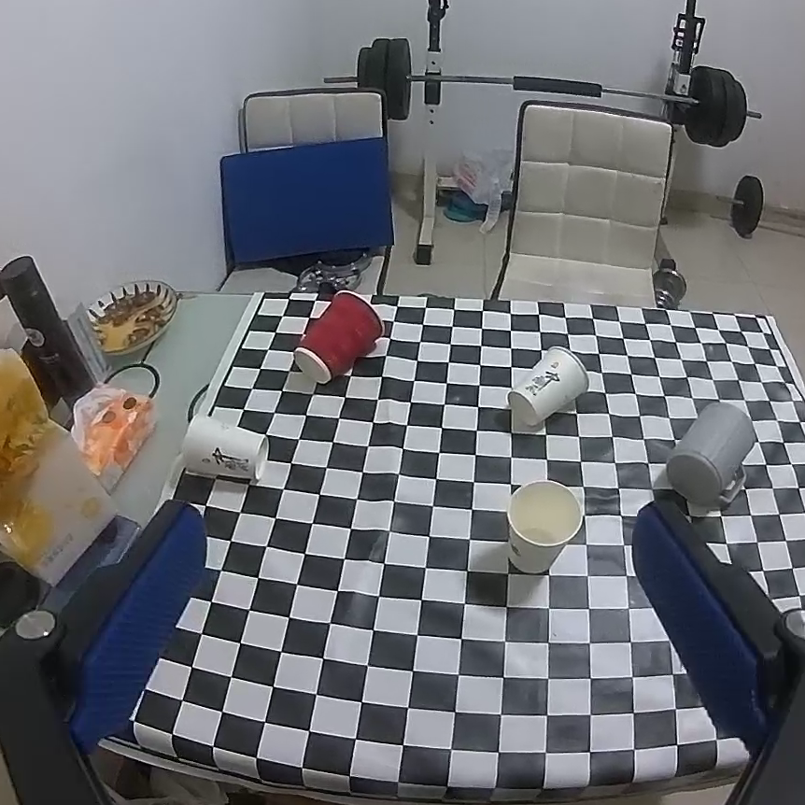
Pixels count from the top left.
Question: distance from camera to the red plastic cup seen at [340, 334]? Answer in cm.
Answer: 75.3 centimeters

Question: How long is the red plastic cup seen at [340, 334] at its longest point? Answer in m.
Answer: 0.124 meters

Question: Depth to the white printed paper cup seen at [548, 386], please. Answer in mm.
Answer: 684 millimeters

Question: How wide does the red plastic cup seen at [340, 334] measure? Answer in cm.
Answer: 7.7 centimeters

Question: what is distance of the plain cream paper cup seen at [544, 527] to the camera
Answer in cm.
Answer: 52.8 centimeters

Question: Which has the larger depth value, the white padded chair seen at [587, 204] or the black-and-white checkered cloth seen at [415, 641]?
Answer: The white padded chair

